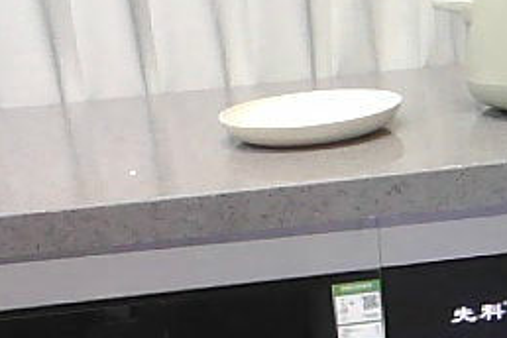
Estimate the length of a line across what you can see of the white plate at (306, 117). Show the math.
Physical size ≈ 17.2 cm
Opposite edges: (227, 126), (397, 107)
Size in pixels = sqrt((397 - 227)^2 + (126 - 107)^2) = 171 px
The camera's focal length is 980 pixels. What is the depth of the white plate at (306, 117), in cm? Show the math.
Depth = focal length * physical size / size in pixels = 980 * 17.2 / 171 = 98.6 cm
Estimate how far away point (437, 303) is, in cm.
89.8
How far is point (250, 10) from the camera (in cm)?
140.7
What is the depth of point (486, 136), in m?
0.947
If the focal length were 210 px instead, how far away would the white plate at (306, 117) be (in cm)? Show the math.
Depth = focal length * physical size / size in pixels = 210 * 17.2 / 171 = 21.1 cm
